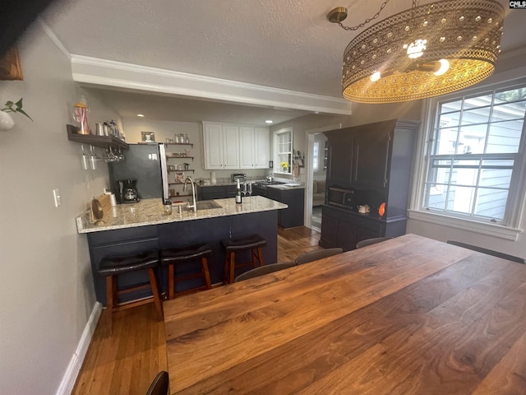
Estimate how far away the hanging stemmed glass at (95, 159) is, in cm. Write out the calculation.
Opposite edges: (93, 145), (94, 170)
Actual span ≈ 25.8 cm
Span in the image = √((94 − 93)² + (170 − 145)²) = 25 px
Focal length ≈ 220 px
Distance = focal length × actual span / span in the image = 220 × 25.8 / 25 = 227.0 cm
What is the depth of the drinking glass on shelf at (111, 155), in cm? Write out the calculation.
Opposite edges: (110, 146), (110, 162)
Actual span ≈ 17.1 cm
Span in the image = 162 − 146 = 16 px
Distance = focal length × actual span / span in the image = 220 × 17.1 / 16 = 235.1 cm
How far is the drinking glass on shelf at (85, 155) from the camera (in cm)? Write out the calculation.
Opposite edges: (83, 144), (85, 170)
Actual span ≈ 24.6 cm
Span in the image = √((85 − 83)² + (170 − 144)²) = 26 px
Distance = focal length × actual span / span in the image = 220 × 24.6 / 26 = 208.2 cm
